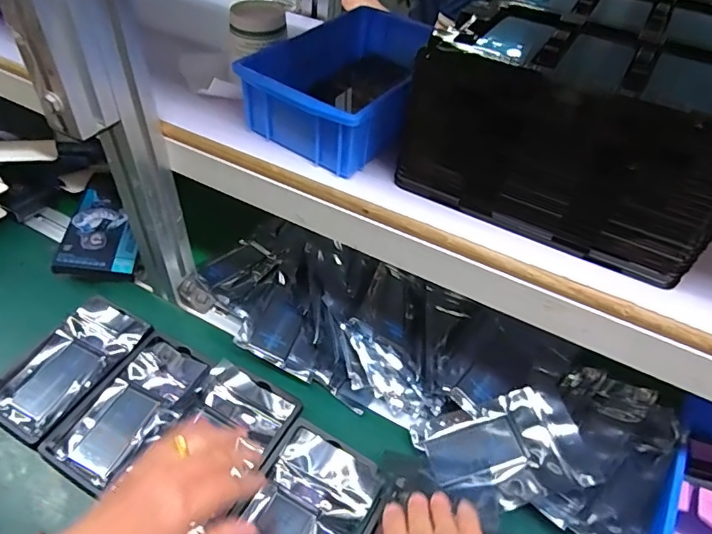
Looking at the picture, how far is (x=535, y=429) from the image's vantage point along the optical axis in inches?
18.98

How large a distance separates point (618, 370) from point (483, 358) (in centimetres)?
13.5

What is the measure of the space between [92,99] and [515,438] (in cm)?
47.0

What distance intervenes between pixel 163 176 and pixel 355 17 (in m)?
0.25

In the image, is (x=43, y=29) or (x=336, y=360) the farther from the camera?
(x=336, y=360)

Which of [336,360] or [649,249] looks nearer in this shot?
[649,249]

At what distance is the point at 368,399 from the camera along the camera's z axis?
0.53 metres

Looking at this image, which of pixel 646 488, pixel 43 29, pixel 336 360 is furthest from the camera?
pixel 336 360

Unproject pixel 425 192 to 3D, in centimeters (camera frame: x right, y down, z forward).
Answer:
(5.7, -6.1, 41.7)

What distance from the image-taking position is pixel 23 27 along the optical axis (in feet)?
1.10

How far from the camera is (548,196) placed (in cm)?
36.3

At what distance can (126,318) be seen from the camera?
0.57 metres

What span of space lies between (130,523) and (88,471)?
0.20 metres

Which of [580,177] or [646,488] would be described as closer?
[580,177]

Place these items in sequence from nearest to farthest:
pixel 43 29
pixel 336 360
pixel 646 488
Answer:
pixel 43 29 → pixel 646 488 → pixel 336 360

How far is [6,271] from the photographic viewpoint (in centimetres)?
61.2

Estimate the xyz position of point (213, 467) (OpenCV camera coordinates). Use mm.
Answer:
(-100, 140, 354)

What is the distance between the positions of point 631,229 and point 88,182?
0.69m

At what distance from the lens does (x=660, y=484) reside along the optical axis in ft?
1.47

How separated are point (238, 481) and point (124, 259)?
0.37 meters

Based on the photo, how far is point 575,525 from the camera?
434 mm

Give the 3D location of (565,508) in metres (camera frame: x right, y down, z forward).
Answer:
(0.177, 0.204, 0.441)

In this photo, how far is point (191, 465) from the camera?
0.35 m
